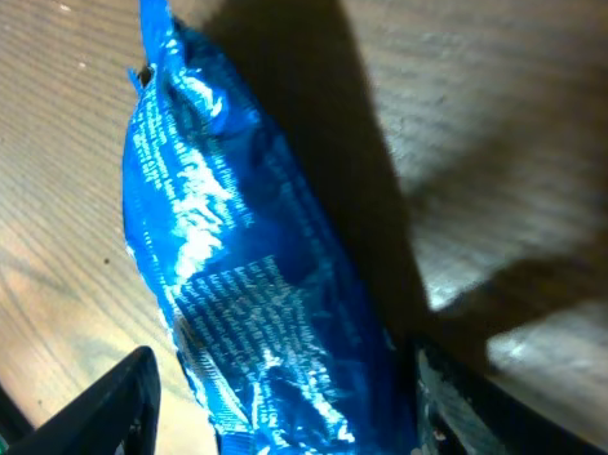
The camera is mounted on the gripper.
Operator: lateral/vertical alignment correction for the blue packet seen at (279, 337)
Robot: 0.1 inches to the right and 0.7 inches up
